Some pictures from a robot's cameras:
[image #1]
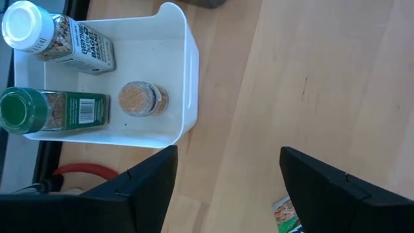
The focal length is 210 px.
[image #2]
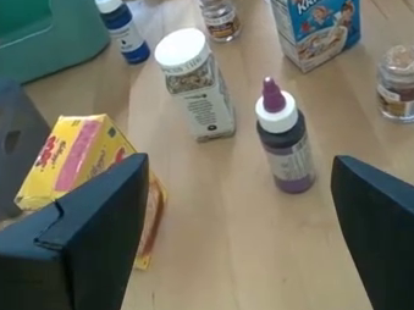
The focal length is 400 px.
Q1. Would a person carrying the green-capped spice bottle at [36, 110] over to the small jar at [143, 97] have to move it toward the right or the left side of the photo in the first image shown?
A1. right

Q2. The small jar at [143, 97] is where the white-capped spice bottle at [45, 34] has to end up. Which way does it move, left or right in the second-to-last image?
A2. right

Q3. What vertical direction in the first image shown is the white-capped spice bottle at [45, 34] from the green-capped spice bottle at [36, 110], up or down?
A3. up

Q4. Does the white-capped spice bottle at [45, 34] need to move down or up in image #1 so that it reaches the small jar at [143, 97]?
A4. down

